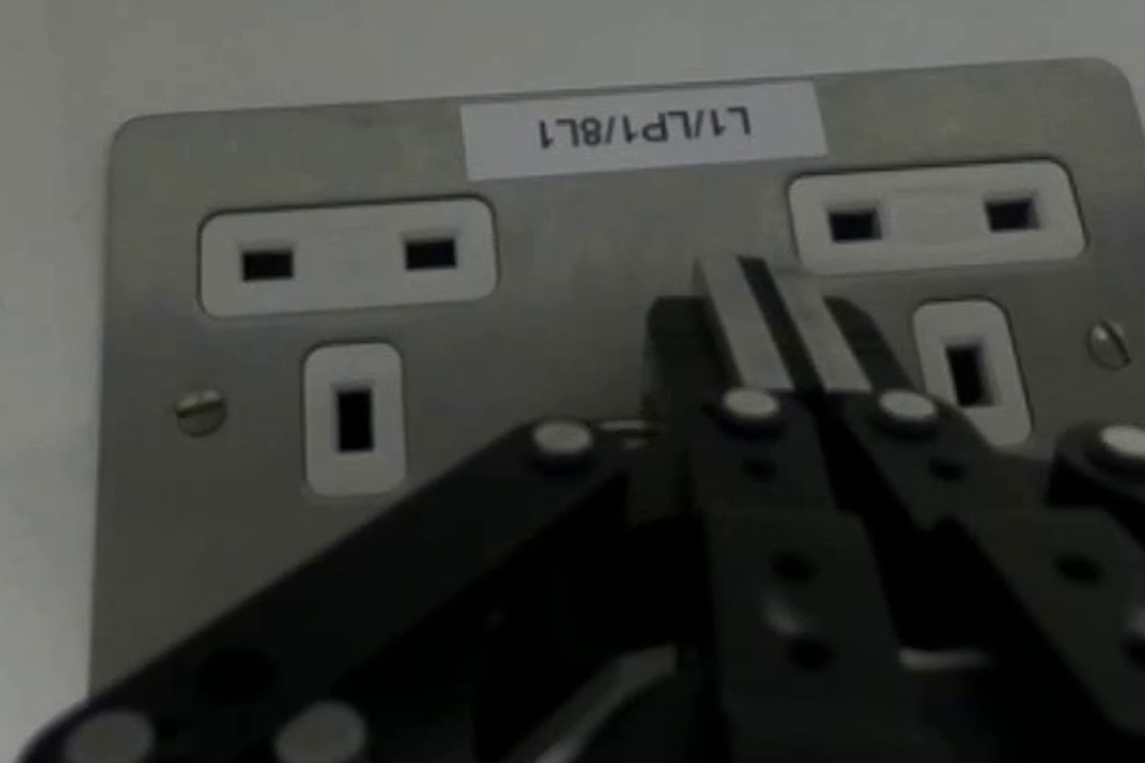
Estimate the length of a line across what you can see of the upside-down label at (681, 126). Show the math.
Real span ≈ 5.1 cm
Edge pixels: (464, 142), (822, 116)
Span in pixels = √((822 - 464)² + (142 - 116)²) = 359 px
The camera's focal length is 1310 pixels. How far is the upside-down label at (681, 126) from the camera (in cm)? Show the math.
Distance = focal length · real span / span in pixels = 1310 · 5.1 / 359 = 18.6 cm
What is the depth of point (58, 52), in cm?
19.2
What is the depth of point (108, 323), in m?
0.176
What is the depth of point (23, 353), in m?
0.175
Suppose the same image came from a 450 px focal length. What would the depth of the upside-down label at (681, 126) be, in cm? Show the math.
Distance = focal length · real span / span in pixels = 450 · 5.1 / 359 = 6.4 cm
